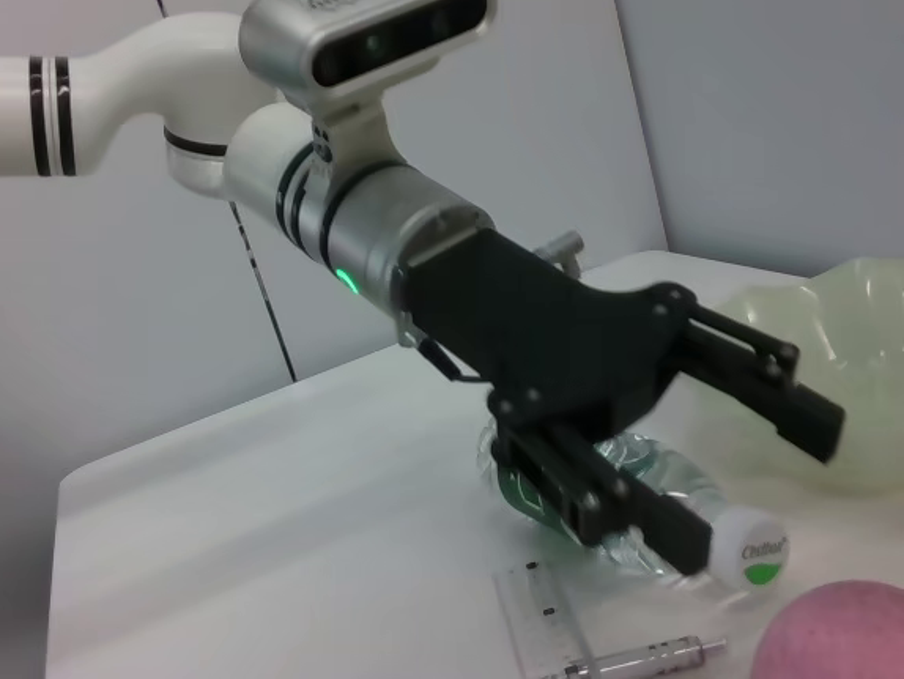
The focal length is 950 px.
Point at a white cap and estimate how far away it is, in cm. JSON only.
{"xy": [748, 556], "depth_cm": 38.1}
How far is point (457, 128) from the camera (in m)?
0.891
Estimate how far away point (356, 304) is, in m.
0.900
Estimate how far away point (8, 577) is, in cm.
84.6
